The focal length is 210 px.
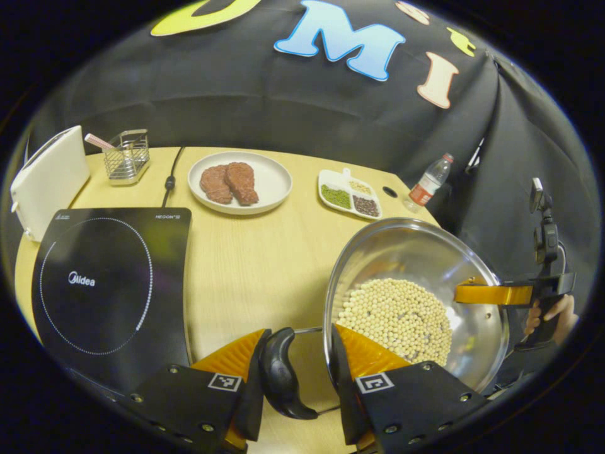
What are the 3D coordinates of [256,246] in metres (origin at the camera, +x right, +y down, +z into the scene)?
(-0.070, 0.034, 0.299)

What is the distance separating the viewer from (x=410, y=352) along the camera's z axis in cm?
16.8

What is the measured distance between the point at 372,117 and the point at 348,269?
49.6 cm

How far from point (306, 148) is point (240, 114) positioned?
0.211 meters

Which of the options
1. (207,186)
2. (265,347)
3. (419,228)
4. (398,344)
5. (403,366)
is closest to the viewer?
(403,366)

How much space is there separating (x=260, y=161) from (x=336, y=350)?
41.2 centimetres

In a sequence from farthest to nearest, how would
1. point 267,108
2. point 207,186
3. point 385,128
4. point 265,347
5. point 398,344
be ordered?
1. point 385,128
2. point 267,108
3. point 207,186
4. point 398,344
5. point 265,347

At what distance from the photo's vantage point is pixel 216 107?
0.350 meters

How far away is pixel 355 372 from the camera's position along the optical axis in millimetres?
76

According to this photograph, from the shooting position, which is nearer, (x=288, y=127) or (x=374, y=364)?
(x=374, y=364)

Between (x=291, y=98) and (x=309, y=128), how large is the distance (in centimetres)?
10.6

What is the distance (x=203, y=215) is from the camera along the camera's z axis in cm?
30.3

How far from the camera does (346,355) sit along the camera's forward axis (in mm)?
95

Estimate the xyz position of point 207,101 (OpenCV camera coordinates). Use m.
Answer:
(-0.213, -0.321, 0.331)

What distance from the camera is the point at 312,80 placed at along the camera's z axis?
0.344m

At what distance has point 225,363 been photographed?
83 millimetres

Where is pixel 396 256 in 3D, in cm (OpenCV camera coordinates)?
(12.2, 4.3, 23.8)

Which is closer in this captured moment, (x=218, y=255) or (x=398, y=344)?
(x=398, y=344)

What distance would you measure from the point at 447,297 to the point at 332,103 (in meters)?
0.524

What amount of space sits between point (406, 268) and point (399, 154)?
533 mm

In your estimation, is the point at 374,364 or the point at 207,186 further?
the point at 207,186

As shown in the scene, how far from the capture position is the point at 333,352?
0.341 feet

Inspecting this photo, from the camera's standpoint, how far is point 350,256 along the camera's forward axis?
18.5 centimetres
